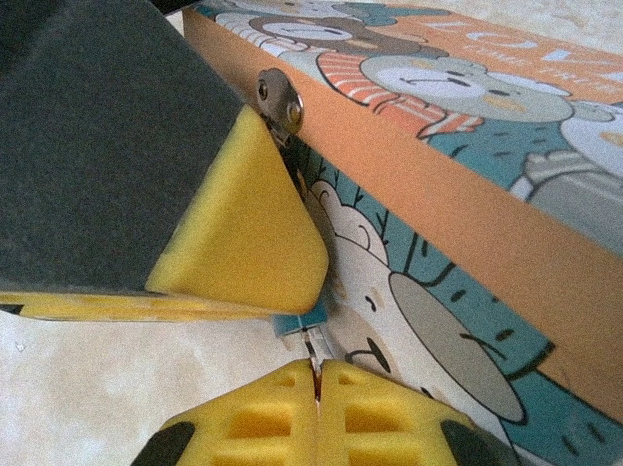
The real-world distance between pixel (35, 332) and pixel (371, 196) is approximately 20 cm.
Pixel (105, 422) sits 16 cm from the camera.
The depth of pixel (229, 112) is 6 cm.
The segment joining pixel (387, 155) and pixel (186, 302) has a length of 4 cm.
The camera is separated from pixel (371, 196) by 7 cm.
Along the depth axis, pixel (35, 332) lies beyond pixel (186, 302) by 13 cm.
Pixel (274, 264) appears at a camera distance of 7 cm.
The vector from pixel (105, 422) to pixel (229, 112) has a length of 16 cm.
